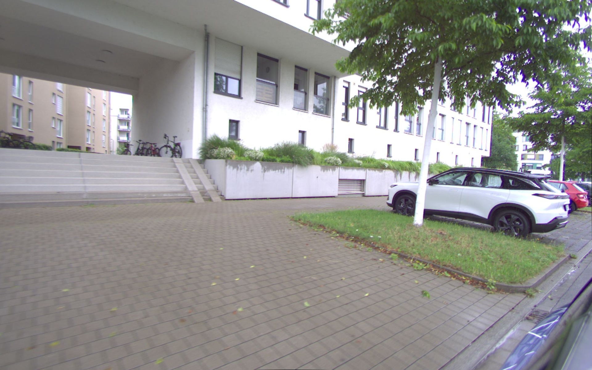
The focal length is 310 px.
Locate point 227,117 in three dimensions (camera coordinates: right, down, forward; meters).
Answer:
(-2.87, -2.69, 13.51)

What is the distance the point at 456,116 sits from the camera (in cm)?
2835

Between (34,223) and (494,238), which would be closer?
(34,223)

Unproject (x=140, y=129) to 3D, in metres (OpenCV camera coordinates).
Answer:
(-9.34, -3.05, 18.87)

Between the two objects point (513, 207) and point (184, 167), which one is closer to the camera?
point (513, 207)

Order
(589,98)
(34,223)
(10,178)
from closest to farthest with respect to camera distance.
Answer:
(34,223) → (10,178) → (589,98)

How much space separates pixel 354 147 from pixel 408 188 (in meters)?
10.0

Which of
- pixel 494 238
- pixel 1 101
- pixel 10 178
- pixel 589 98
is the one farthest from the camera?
pixel 1 101

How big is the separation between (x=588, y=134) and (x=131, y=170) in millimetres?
21671

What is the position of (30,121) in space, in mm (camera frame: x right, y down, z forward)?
(-28592, -6322, 33437)

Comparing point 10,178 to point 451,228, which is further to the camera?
point 10,178

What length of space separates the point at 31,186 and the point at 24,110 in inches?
1309

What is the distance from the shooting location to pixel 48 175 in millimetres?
8180

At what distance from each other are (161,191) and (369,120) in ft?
47.9

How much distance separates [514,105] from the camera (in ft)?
21.7

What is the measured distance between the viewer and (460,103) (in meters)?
7.84

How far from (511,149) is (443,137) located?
132ft

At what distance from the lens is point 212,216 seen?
23.3 feet

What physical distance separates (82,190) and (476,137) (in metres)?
35.0

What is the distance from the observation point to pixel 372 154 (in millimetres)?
20452

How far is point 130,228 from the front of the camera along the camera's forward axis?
18.6 ft

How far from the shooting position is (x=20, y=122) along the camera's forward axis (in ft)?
103

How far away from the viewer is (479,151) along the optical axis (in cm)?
3235
